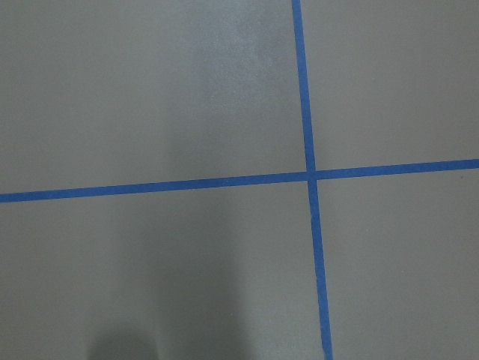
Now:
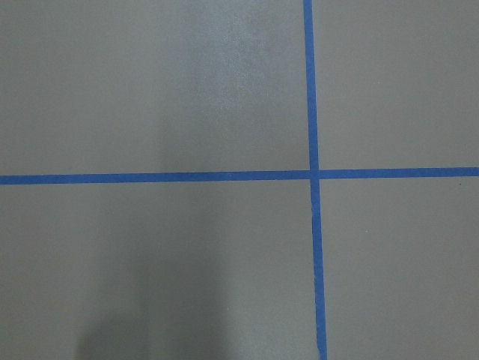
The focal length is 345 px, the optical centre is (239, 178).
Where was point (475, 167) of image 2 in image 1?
[477, 159]
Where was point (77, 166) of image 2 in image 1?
[78, 180]
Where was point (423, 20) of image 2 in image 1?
[417, 11]
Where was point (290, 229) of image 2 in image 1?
[289, 231]
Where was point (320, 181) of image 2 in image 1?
[318, 181]
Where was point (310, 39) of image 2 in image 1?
[301, 38]
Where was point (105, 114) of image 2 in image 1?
[102, 127]
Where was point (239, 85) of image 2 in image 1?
[231, 90]
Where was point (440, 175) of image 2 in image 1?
[440, 168]
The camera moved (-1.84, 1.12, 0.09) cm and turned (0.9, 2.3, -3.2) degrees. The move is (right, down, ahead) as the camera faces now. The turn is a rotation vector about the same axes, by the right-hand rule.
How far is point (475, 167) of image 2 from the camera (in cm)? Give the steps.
Same point in image 1: (477, 159)
Lens distortion: small
Corrected for the turn = (477, 159) rotated by (-0.9, -2.3, 3.2) degrees = (458, 177)
Parallax in x = 458 - 475 = -17 px
Pixels from centre = 458 - 239 = 219 px
Depth = (focal length * move right - pixels from centre * move ahead) / parallax = (345 * (-1.84) - 219 * 0.09) / (-17) = (-634.8 - 19.71) / (-17) = -654.51 / (-17) = 38.5 cm
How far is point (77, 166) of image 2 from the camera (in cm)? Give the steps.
Same point in image 1: (78, 180)
Lens distortion: small
Corrected for the turn = (78, 180) rotated by (-0.9, -2.3, 3.2) degrees = (61, 176)
Parallax in x = 61 - 77 = -16 px
Pixels from centre = 61 - 239 = -178 px
Depth = (focal length * move right - pixels from centre * move ahead) / parallax = (345 * (-1.84) - (-178) * 0.09) / (-16) = (-634.8 - (-16.02)) / (-16) = -618.78 / (-16) = 38.7 cm
